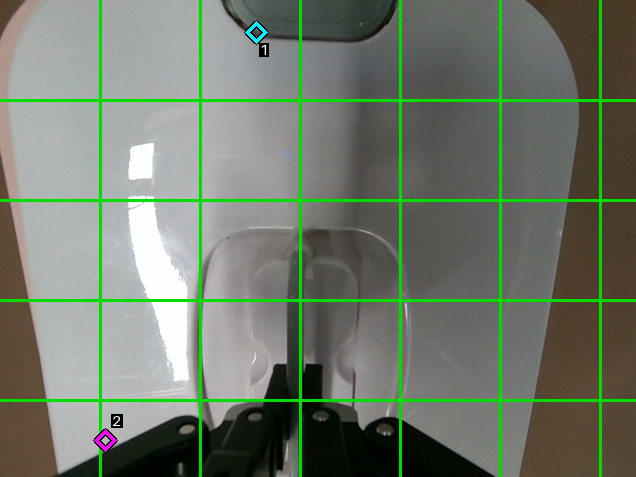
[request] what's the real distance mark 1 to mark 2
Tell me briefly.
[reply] 22.7cm or so.
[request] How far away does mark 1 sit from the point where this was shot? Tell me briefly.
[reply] It's about 17.3cm away.
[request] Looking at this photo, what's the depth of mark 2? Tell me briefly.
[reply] About 21.1cm from the camera.
